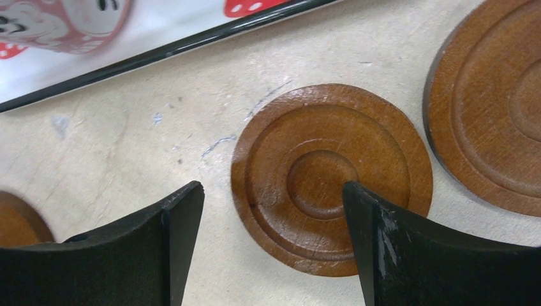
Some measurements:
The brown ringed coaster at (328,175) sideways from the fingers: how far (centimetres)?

right by 3.1

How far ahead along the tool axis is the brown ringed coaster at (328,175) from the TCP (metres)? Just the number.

0.006

